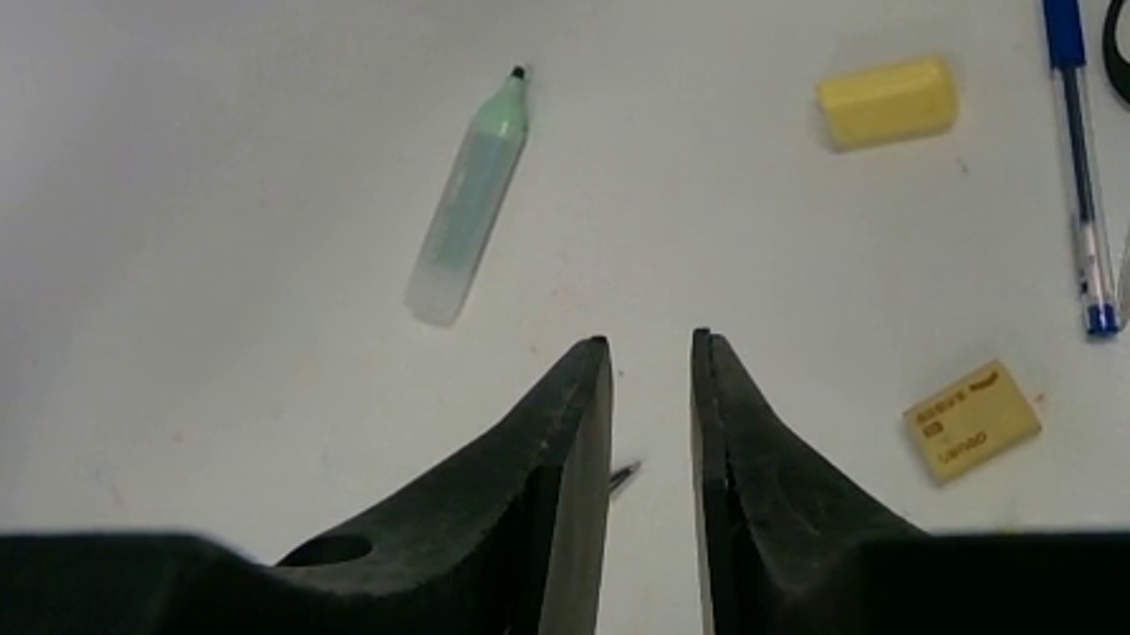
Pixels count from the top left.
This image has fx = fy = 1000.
<question>Width of the yellow cap seen at column 891, row 102 please. I need it in inches. Number only.</question>
<answer>1.0</answer>
<question>If you measured the beige eraser seen at column 979, row 413 with a tape, what would you get along its longest side (inches)? Number only.</question>
<answer>1.3</answer>
<question>Sanity check: how long is the yellow cap seen at column 891, row 102 really (inches)? Number only.</question>
<answer>1.6</answer>
